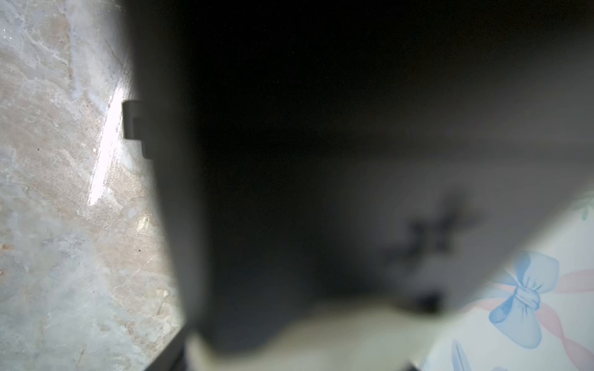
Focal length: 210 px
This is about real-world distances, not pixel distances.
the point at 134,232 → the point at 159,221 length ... 31 mm
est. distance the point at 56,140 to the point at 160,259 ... 163 mm
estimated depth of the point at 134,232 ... 252 mm
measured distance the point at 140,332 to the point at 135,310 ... 32 mm
